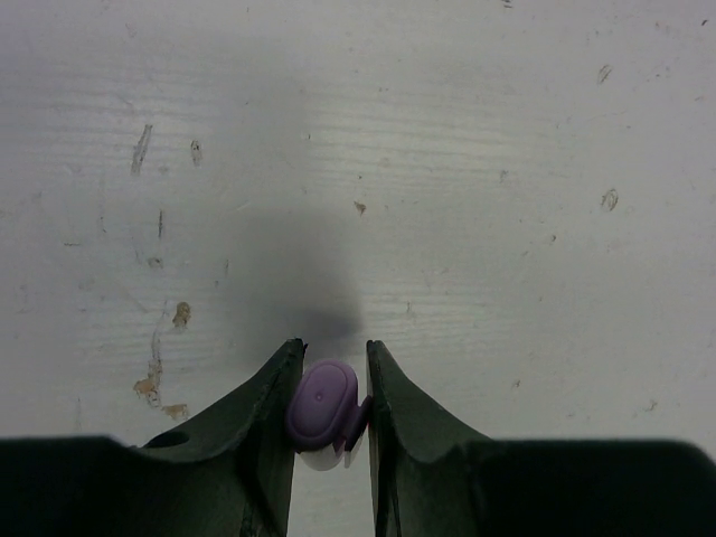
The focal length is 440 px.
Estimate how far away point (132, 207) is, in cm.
13.4
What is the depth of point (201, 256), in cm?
14.3
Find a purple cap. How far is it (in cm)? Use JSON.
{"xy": [324, 414], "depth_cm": 10.4}
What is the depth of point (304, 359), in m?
0.161
